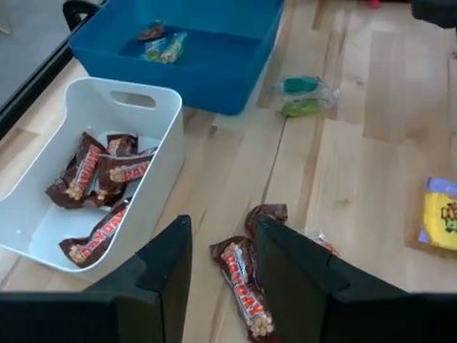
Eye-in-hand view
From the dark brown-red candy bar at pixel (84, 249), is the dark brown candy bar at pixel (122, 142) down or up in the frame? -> up
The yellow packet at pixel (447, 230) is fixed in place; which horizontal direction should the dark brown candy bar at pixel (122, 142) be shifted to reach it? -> right
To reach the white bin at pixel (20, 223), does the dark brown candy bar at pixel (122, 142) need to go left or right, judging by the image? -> left
